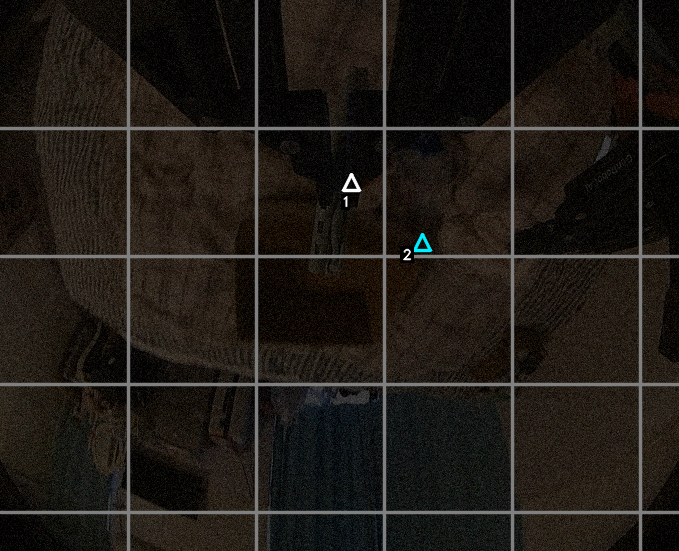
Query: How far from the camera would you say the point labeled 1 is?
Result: The camera is 9.9 cm from the point labeled 1.
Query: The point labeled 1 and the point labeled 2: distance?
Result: Just about 30.0 cm.
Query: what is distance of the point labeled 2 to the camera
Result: 37.4 cm.
